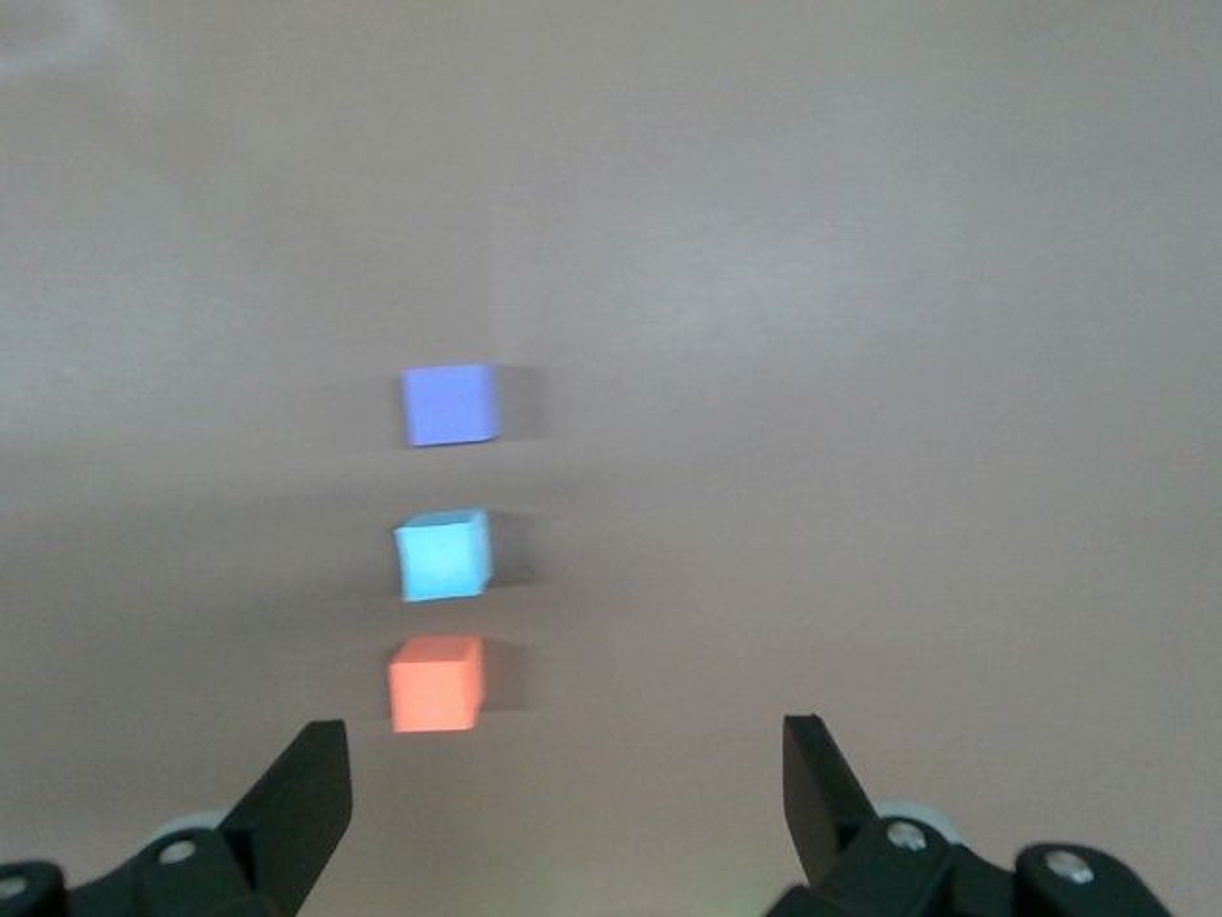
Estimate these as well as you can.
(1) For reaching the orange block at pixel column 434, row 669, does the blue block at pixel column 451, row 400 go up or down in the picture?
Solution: Down
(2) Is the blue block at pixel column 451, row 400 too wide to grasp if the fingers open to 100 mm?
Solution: No
